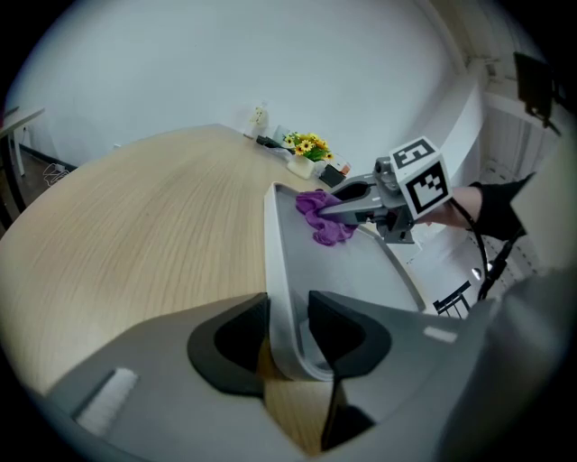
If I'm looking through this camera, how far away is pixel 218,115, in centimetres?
57.8
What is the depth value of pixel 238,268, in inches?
4.5
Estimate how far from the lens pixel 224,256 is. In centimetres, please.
11.5
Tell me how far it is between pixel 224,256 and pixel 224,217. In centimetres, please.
5.6
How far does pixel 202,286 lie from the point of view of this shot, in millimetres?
86
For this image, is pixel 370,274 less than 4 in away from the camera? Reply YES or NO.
NO
